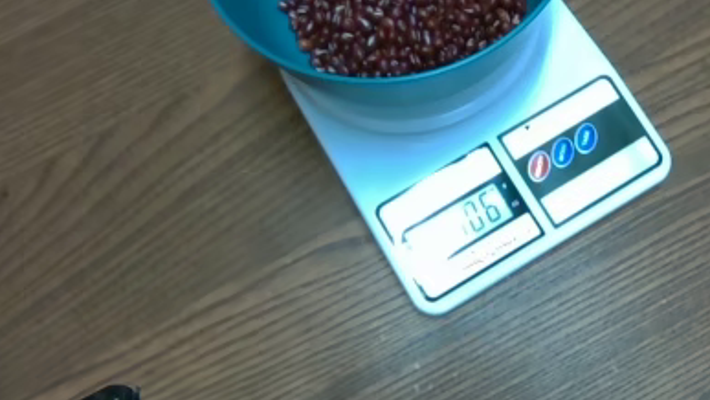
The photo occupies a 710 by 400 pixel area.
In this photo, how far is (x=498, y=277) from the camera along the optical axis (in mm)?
290

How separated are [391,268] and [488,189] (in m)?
0.066

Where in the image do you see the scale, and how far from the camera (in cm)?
(571, 164), 29.4 cm

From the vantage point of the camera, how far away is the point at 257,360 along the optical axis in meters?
0.318

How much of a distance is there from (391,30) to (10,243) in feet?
0.814

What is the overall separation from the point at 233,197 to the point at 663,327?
0.240m

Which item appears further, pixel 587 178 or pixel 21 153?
pixel 21 153

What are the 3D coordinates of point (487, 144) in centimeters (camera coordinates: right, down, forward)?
(6.8, -2.9, 30.2)

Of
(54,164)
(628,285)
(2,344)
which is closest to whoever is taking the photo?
(628,285)

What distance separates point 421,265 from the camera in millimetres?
296

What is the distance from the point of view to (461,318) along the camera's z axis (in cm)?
30.2

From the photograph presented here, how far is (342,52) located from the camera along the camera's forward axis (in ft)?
0.992

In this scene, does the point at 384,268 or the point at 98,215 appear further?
the point at 98,215

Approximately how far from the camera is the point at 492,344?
29.5cm

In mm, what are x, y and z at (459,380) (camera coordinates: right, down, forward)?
(53, 91, 294)

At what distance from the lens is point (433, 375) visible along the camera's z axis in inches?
11.70

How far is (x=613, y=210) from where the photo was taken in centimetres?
29.4

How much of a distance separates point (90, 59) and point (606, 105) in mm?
308
